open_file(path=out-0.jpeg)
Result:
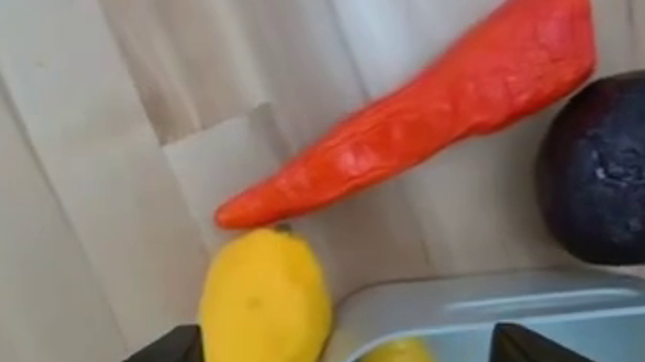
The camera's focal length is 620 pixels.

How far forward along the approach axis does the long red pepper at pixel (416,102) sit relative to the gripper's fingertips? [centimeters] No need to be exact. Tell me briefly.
That'd be 11 cm.

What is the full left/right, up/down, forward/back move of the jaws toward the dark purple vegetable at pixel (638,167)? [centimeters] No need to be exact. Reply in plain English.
9 cm to the right, 1 cm up and 9 cm forward, relative to the hand.

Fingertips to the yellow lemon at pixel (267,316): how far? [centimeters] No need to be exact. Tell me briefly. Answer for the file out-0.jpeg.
Around 9 cm, I'd say.

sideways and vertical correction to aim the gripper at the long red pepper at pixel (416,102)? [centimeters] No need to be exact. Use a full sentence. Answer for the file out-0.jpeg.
Move 3 cm to the right and 3 cm up to align with the long red pepper at pixel (416,102).

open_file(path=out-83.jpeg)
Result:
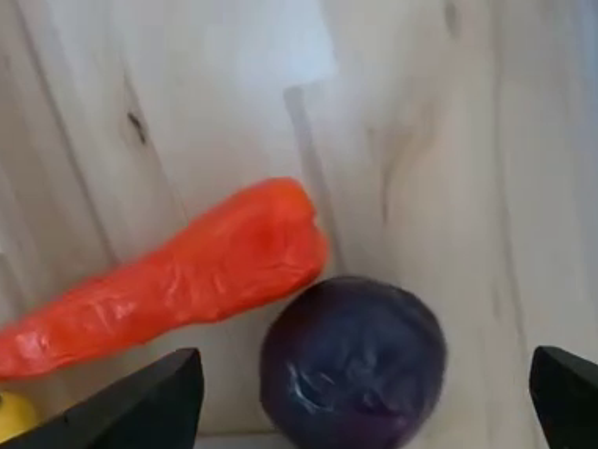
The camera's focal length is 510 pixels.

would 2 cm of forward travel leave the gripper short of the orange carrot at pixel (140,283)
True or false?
true

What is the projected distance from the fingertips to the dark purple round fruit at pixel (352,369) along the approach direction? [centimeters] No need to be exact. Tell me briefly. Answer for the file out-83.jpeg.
I'd say 4 cm.

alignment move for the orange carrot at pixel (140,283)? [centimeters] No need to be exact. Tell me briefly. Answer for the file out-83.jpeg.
Correction is 7 cm to the left and 0 cm up.

